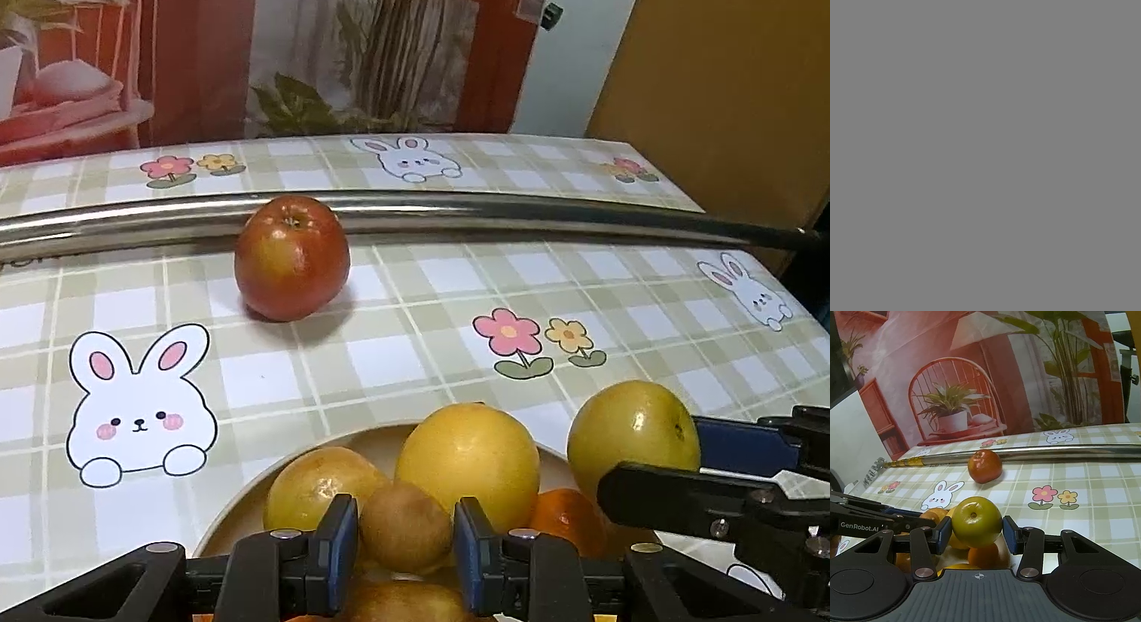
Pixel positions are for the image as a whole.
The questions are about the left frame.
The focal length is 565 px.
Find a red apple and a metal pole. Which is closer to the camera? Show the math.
Red apple: pixel (293, 257), depth ≈ 26.0 cm
Metal pole: pixel (488, 209), depth ≈ 36.6 cm
Depths: 26.0 < 36.6
Answer: red apple
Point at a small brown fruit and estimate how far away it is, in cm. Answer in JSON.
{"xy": [406, 525], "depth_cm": 14.1}
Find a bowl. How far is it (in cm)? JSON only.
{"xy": [233, 517], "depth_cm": 18.6}
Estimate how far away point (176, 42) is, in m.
0.49
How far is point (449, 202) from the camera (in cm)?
35.7
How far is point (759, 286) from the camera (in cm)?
43.1
